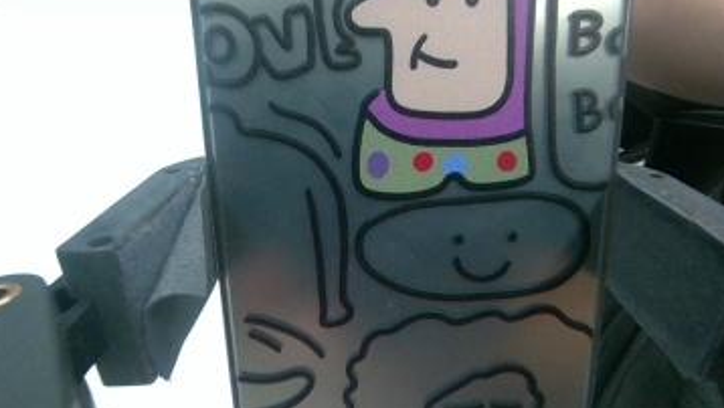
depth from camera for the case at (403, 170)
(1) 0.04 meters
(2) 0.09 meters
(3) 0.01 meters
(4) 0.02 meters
(2)
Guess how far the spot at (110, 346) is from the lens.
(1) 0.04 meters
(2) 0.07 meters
(2)
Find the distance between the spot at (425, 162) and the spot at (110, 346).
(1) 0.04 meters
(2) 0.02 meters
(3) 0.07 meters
(3)
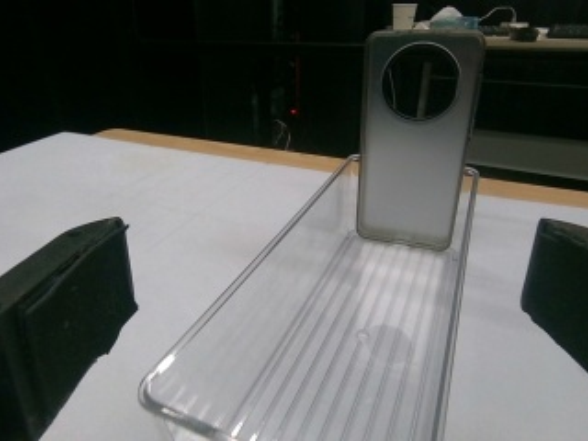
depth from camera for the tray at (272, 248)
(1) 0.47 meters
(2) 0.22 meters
(2)
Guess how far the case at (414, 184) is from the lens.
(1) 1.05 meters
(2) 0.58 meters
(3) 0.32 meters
(3)
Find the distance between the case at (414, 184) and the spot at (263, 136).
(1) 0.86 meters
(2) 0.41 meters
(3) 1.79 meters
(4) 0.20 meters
(3)
